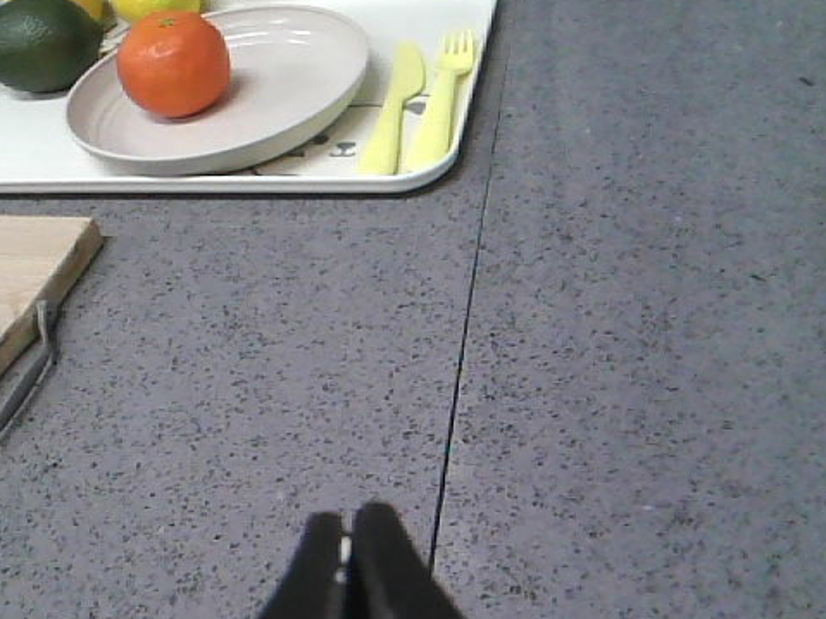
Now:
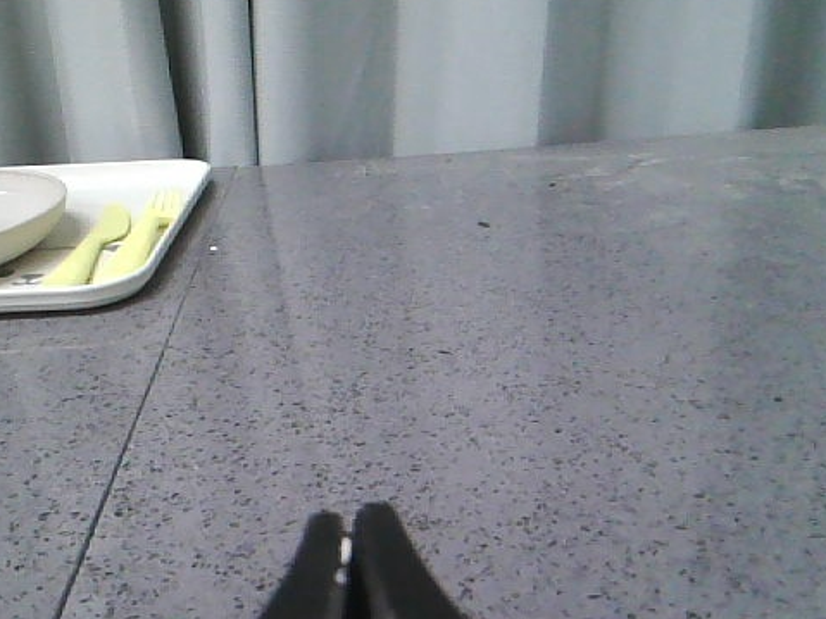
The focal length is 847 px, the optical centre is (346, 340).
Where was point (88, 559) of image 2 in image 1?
[449, 484]
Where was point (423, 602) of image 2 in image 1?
on the gripper
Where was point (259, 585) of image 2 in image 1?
[591, 532]
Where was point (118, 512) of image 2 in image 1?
[464, 439]
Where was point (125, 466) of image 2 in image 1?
[463, 389]
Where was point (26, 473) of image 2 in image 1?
[384, 387]
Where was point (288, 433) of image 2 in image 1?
[603, 368]
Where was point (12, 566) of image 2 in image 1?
[392, 482]
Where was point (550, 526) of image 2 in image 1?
out of view
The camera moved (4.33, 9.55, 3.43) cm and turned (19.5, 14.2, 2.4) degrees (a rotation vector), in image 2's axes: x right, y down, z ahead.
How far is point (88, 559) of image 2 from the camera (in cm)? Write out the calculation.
Match in image 1: (449, 484)
Lens distortion: small
With the camera's turn undone = (449, 484) rotated by (-19.5, -14.2, -2.4) degrees = (249, 813)
Disparity in y = 813 - 559 = 254 px
Pixels from centre = 813 - 340 = 473 px
Depth = (focal length * move down - pixels from centre * move ahead) / disparity = (847 * 9.55 - 473 * 3.43) / 254 = (8088.85 - 1622.39) / 254 = 6466.46 / 254 = 25.5 cm
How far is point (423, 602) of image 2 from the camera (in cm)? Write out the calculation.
Match in image 1: it moves with the camera, so can't triangulate
Estimated depth ≈ 8.7 cm
